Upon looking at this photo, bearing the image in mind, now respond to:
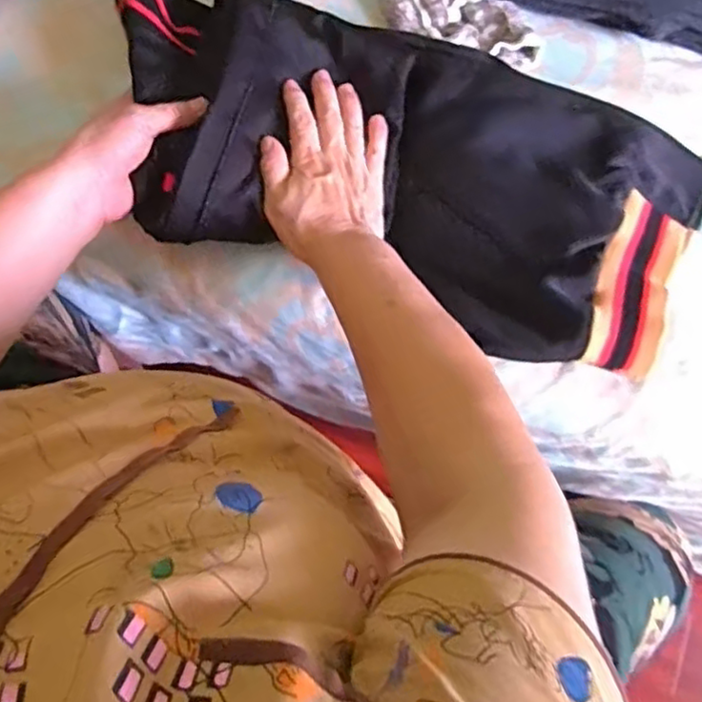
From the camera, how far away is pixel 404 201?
1.860 ft

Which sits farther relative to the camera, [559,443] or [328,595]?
[559,443]

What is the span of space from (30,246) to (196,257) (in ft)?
0.47

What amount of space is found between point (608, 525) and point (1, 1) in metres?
0.75

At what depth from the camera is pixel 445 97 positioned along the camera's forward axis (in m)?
0.56

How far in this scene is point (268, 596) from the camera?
24.4 cm

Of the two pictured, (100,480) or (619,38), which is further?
(619,38)

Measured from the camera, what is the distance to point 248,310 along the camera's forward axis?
58.5 cm

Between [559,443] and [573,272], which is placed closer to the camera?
[573,272]

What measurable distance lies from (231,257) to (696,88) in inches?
17.31

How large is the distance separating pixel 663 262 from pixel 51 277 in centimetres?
46.7

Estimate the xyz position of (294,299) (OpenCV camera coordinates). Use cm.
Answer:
(-5.0, -4.6, 57.1)

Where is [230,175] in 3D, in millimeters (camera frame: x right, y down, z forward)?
(-94, -136, 499)

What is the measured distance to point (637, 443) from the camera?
1.850 ft

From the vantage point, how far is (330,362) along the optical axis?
0.61 metres

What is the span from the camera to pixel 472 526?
1.057 feet

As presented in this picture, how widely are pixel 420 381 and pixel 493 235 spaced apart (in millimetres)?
201

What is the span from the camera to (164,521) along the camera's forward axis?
265mm

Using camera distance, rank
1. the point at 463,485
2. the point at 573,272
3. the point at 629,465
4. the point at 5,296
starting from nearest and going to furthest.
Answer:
the point at 463,485 → the point at 5,296 → the point at 573,272 → the point at 629,465

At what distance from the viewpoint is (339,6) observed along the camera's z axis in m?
0.59

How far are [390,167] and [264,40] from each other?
0.485 ft

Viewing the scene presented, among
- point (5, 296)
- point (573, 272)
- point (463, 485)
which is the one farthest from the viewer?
point (573, 272)

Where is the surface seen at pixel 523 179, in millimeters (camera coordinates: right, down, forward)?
(140, -142, 538)
